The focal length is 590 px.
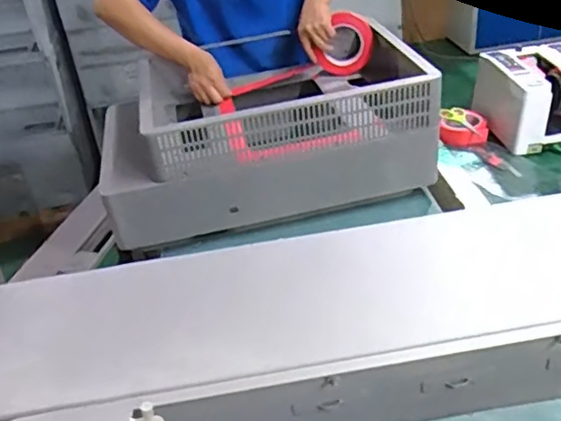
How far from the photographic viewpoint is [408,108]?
3.128 ft

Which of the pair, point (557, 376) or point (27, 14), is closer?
point (557, 376)

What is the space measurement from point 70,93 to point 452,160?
1.426m

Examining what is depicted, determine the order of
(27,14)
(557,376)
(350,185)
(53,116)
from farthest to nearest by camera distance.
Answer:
(53,116)
(27,14)
(350,185)
(557,376)

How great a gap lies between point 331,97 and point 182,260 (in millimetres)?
621

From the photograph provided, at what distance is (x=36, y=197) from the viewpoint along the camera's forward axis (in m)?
2.170

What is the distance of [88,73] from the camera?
206.7 cm

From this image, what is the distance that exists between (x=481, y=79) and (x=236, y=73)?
1.614ft

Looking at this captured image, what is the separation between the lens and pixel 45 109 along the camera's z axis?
1975 millimetres

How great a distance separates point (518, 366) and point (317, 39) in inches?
35.87

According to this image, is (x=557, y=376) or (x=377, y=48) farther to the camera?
(x=377, y=48)

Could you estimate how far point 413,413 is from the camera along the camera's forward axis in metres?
0.352

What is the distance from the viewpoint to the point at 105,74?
2.044 m

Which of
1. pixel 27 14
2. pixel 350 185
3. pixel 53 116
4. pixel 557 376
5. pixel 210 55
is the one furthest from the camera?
pixel 53 116

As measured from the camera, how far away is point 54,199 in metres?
2.224

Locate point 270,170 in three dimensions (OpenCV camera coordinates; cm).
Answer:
(-1.7, -6.6, 97.0)

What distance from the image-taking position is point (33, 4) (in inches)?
71.76

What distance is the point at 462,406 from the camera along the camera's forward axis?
13.98 inches

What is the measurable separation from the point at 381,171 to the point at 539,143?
0.334 m

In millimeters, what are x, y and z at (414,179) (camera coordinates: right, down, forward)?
(231, -54, 1018)

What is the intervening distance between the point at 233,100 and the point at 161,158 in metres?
0.286

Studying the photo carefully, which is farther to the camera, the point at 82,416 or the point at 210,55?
the point at 210,55

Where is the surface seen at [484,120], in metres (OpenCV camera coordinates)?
(0.403, -0.178, 1.169)
